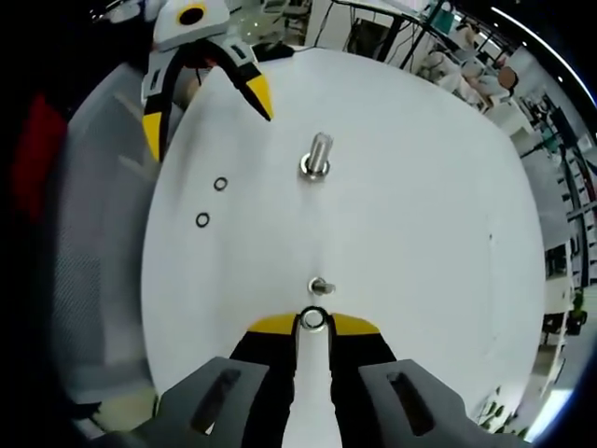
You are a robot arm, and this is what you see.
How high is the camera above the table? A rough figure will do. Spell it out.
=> twenty-two centimetres
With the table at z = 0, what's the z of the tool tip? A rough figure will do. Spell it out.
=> eight centimetres
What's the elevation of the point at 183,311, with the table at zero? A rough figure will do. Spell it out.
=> zero centimetres
